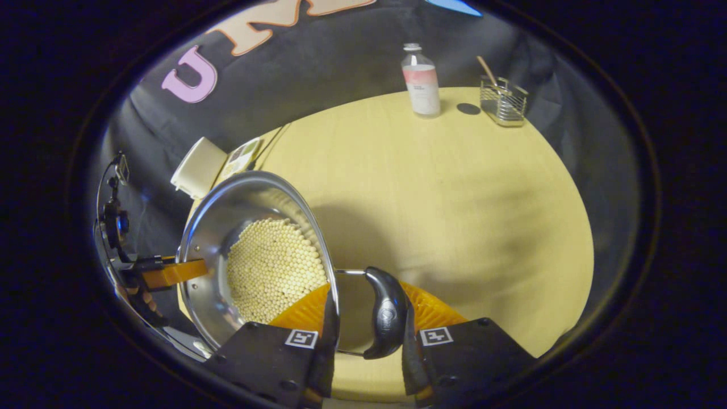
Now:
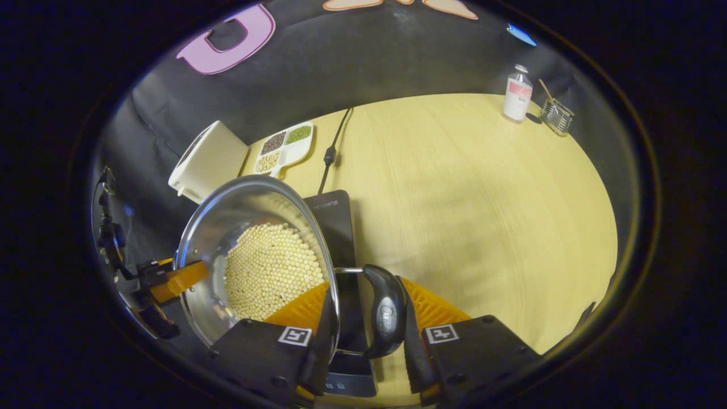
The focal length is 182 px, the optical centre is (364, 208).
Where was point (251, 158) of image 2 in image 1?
[225, 165]
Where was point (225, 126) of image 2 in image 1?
[208, 140]
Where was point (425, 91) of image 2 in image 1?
[347, 99]
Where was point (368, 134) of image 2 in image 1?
[284, 148]
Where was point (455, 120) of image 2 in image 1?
[351, 126]
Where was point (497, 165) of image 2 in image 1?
[354, 169]
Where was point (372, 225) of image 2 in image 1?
hidden
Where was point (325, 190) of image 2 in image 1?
hidden
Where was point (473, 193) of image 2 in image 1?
[315, 196]
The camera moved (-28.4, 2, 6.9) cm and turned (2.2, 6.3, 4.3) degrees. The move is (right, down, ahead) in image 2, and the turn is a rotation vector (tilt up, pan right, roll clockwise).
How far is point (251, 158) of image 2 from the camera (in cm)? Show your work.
In image 1: (225, 165)
Lens distortion: too large to triangulate
Estimated depth ≈ 40.2 cm
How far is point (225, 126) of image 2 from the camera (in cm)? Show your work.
In image 1: (208, 140)
Lens distortion: too large to triangulate
Estimated depth ≈ 32.8 cm
